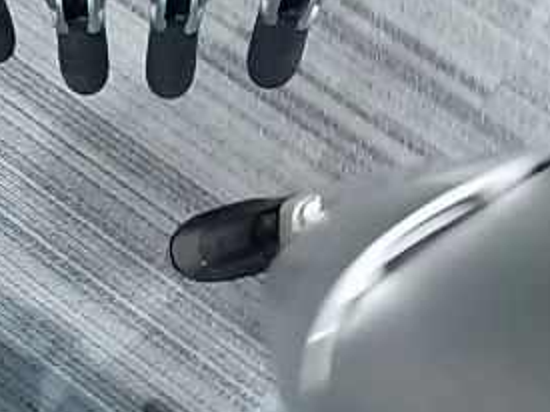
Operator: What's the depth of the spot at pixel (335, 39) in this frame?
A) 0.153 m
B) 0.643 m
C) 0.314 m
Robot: B
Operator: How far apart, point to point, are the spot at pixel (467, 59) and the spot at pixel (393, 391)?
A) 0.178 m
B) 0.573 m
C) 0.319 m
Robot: B
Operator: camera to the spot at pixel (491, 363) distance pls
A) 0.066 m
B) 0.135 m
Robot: B
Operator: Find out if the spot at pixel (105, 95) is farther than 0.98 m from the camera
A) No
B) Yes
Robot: A
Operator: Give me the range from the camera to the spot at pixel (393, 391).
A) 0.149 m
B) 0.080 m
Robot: A
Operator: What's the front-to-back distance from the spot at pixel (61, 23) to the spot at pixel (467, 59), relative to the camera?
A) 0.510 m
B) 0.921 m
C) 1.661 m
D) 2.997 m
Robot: A
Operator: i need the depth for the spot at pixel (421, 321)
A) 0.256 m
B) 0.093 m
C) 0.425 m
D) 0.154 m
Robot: D
